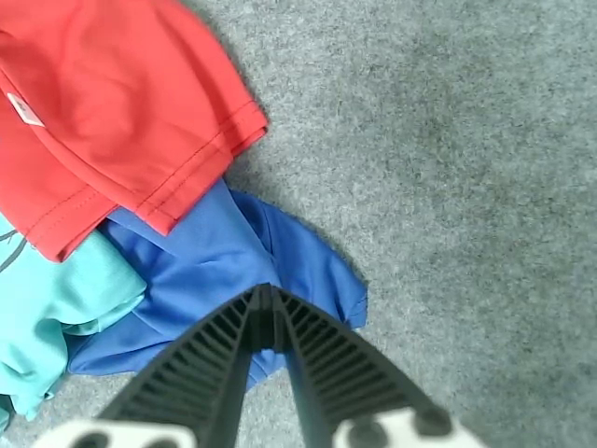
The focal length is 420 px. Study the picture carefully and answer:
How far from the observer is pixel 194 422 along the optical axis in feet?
0.251

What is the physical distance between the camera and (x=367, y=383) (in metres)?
0.085

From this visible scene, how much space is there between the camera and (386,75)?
263mm

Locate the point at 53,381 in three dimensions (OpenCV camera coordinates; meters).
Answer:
(-0.151, 0.097, 0.262)

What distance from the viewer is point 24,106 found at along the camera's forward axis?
0.640 ft

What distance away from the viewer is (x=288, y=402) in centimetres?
27.6

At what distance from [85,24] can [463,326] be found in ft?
0.901

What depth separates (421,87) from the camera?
26.1cm

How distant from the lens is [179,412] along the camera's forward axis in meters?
0.079

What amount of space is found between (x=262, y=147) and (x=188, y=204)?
8.2cm

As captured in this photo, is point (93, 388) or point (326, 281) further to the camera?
point (93, 388)

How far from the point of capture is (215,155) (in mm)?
236

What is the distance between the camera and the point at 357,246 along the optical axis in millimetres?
268

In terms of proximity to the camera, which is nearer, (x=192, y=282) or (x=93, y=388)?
(x=192, y=282)

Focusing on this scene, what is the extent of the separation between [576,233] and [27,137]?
307mm

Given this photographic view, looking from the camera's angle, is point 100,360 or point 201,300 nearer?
point 201,300

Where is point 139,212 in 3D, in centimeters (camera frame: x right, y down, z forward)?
(-7.2, -0.6, 19.3)

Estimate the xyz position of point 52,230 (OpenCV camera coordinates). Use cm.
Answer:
(-11.4, 0.2, 19.8)

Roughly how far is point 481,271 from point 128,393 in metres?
0.230

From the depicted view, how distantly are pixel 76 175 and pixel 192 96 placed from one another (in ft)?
0.262

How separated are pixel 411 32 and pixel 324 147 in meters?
0.088
